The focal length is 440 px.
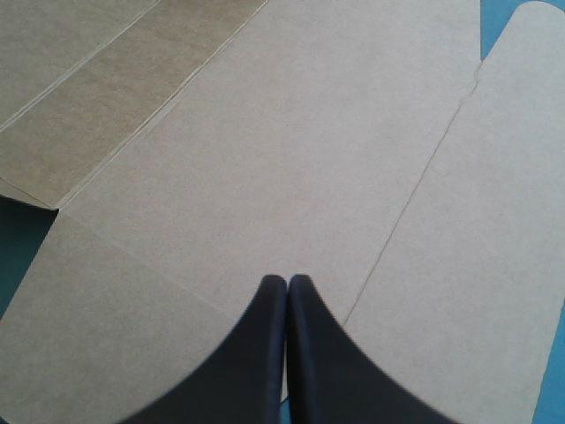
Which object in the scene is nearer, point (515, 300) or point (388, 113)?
point (515, 300)

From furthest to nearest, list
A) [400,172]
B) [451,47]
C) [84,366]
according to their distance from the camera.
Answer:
[451,47]
[400,172]
[84,366]

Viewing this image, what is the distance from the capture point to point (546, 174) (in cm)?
29.5

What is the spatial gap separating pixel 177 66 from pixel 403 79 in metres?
0.18

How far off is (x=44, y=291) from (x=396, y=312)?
0.652ft

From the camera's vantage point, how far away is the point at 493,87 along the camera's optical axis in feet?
1.11

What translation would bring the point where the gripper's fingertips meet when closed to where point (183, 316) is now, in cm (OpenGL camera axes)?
(-5.6, -3.7, -12.1)

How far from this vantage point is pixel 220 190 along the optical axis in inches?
11.27

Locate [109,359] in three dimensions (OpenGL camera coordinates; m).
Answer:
(-0.090, -0.088, -0.231)

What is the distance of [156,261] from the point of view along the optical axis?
260mm

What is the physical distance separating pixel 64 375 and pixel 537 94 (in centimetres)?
36.5

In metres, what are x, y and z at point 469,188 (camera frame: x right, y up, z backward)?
(0.124, 0.002, -0.289)

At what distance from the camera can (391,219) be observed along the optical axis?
0.904 feet

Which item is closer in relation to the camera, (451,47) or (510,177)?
(510,177)

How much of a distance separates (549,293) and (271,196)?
0.564ft

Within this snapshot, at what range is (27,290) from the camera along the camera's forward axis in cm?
25.0

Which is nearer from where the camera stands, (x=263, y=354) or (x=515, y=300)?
(x=263, y=354)

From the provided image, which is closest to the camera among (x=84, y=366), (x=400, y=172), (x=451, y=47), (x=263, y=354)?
(x=263, y=354)

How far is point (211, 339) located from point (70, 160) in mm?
158

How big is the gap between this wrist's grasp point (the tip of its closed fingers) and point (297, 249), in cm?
14.2

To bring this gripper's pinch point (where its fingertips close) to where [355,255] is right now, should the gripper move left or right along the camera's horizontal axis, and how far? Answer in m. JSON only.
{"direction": "right", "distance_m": 0.043}

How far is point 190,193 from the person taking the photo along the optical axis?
28.5 cm

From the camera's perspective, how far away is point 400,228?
10.73 inches

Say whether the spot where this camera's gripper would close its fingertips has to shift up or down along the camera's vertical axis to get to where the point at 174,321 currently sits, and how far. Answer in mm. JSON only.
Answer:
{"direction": "down", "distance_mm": 39}

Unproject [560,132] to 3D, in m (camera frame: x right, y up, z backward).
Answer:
(0.199, 0.042, -0.314)

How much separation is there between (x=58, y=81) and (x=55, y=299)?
0.575 ft

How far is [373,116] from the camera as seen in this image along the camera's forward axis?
12.62 inches
